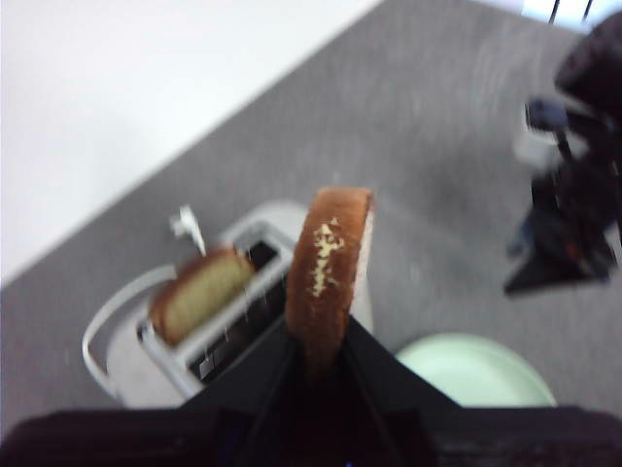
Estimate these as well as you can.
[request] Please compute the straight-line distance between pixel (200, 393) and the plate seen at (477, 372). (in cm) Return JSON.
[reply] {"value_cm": 48.0}
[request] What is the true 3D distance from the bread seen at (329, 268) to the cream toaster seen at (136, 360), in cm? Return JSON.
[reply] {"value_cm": 36.5}
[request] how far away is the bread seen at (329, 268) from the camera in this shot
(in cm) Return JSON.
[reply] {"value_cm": 10.2}
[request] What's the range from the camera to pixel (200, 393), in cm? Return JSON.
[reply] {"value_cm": 8.3}
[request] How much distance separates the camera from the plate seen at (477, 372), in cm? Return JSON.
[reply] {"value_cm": 50.0}
